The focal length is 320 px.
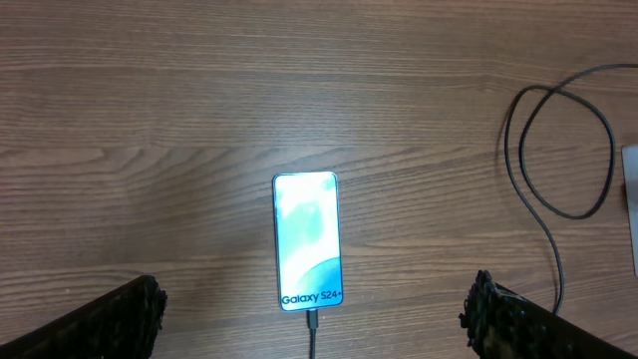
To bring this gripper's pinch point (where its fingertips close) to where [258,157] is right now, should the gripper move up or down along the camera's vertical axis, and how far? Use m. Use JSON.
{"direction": "up", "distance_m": 0.061}

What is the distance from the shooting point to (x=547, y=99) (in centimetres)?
47.6

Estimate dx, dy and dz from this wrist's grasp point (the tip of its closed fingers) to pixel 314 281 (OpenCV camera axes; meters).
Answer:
(-0.005, 0.084, 0.281)

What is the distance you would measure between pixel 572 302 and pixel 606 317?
6.7cm

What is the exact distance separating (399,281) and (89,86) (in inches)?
16.56

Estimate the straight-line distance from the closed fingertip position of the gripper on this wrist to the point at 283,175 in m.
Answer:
0.287

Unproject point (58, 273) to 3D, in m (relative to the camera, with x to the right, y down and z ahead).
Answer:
(-0.267, 0.096, 0.327)

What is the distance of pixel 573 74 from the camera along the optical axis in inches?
19.34

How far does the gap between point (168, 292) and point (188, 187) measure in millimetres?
115

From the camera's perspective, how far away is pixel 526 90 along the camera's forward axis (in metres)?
0.470

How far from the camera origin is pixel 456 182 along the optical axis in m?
0.435

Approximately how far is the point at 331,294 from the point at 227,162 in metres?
0.195

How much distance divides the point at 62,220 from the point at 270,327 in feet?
0.814

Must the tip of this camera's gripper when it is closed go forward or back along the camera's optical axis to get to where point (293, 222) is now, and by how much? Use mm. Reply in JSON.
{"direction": "forward", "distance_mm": 279}

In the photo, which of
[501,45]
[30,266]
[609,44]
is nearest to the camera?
[30,266]

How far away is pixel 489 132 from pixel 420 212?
0.515 feet

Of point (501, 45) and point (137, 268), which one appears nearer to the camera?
point (137, 268)

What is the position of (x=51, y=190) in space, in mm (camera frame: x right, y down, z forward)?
(-276, 11, 330)

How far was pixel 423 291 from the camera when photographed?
0.416 metres

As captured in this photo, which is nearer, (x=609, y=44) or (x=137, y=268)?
(x=137, y=268)

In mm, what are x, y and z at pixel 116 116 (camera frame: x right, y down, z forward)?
(-220, -69, 347)

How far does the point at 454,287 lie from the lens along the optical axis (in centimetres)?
42.7

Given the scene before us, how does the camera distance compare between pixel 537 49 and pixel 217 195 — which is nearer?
pixel 217 195

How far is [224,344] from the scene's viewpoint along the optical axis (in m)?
0.359

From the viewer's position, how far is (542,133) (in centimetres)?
47.2

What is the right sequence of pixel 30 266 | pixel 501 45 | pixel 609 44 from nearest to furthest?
1. pixel 30 266
2. pixel 501 45
3. pixel 609 44

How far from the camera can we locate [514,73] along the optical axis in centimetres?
46.7
